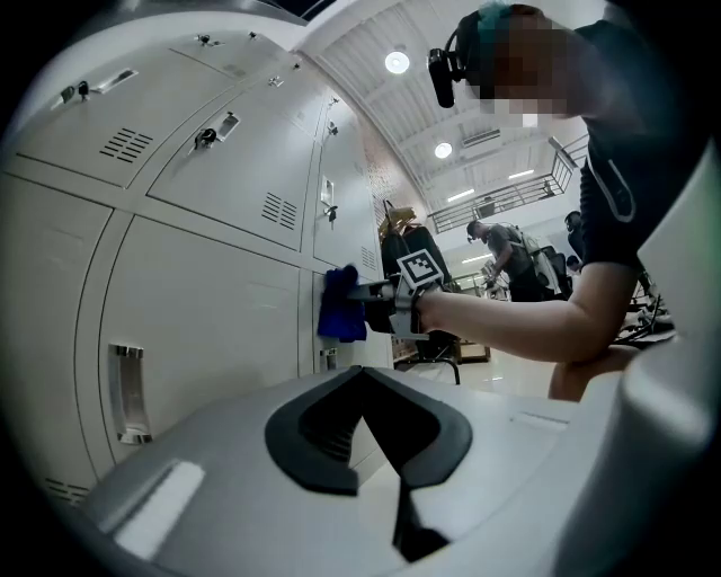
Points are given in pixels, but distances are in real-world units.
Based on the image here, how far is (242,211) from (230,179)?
0.06 metres

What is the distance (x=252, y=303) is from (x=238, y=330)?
0.138 feet

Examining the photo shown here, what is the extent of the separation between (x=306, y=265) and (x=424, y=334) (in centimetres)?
23.4

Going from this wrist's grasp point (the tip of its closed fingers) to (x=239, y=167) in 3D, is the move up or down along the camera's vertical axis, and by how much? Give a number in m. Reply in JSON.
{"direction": "up", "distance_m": 0.266}

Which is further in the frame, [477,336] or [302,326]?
[302,326]

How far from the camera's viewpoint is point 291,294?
0.871 feet

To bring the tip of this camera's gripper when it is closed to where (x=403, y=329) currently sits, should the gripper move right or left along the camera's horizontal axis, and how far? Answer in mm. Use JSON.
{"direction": "right", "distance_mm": 50}

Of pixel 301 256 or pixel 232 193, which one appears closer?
pixel 232 193

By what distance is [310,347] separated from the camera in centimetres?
26.8

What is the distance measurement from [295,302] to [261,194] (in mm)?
205

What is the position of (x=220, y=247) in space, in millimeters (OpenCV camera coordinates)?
(-190, -55, 188)

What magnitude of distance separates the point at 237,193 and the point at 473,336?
0.40 metres

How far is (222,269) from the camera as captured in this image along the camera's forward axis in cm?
18.5

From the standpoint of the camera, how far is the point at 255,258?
0.748ft

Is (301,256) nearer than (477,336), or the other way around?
(477,336)

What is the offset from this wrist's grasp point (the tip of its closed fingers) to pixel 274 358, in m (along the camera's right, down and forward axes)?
(-0.130, 0.046, 0.103)

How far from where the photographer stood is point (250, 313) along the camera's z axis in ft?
0.67

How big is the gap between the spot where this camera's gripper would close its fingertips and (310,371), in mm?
189

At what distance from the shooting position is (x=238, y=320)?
188 millimetres

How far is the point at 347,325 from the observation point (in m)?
0.31

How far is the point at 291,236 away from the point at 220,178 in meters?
0.16

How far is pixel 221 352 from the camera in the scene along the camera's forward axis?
160 mm

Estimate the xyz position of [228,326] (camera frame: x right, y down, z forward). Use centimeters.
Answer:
(-16.3, 4.7, 17.5)

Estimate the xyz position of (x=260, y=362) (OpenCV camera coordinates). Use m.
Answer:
(-0.134, 0.099, 0.196)

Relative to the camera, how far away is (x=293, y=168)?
335 millimetres
